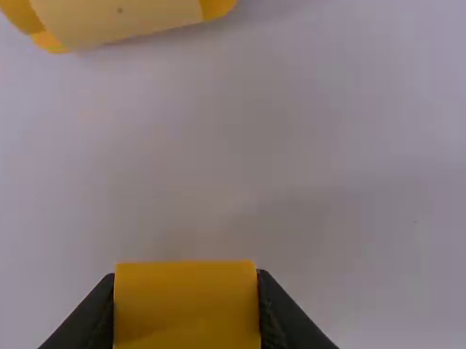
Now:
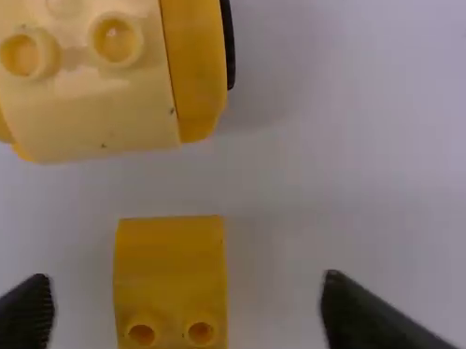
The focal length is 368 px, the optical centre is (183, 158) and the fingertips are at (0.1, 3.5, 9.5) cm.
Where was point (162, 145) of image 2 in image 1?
[181, 10]
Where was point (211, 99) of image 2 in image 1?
out of view
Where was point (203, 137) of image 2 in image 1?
[225, 11]
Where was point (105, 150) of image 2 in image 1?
[123, 19]
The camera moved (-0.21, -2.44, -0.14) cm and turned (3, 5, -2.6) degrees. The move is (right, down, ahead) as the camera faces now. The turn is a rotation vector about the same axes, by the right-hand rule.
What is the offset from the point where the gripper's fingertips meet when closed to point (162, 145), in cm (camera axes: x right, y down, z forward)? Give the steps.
Match in image 1: (181, 10)
Lens distortion: small
Corrected for the turn = (181, 10) rotated by (-3, -5, 2.6) degrees = (155, 31)
Parallax in y = 31 - 145 = -114 px
Pixels from centre = 31 - 158 = -127 px
Depth = (focal length * move down - pixels from centre * move ahead) / parallax = (368 * (-2.44) - (-127) * (-0.14)) / (-114) = (-897.92 - 17.78) / (-114) = -915.7 / (-114) = 8.0 cm
Right of the camera = (x - centre x) * depth / focal length = (162 - 183) * 8.0 / 368 = -0.5 cm
Down from the camera = (y - centre y) * depth / focal length = (145 - 158) * 8.0 / 368 = -0.3 cm
Offset = (right, down, depth) - fingertips = (-0.5, -0.3, 8.0) - (0.1, 3.5, 9.5) = (-0.6, -3.8, -1.5) cm
If I closed now, would that point be between the fingertips? no
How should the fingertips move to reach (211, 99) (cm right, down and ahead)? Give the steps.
Match in image 1: out of view, so can't triangulate
Depth: about 7.5 cm
Right of the camera = (x - centre x) * depth / focal length = (211 - 183) * 7.5 / 368 = 0.6 cm
Down from the camera = (y - centre y) * depth / focal length = (99 - 158) * 7.5 / 368 = -1.2 cm
Offset = (right, down, depth) - fingertips = (0.6, -1.2, 7.5) - (0.1, 3.5, 9.5) = (0.5, -4.7, -2.0) cm
If I closed now, would that point be between the fingertips? no
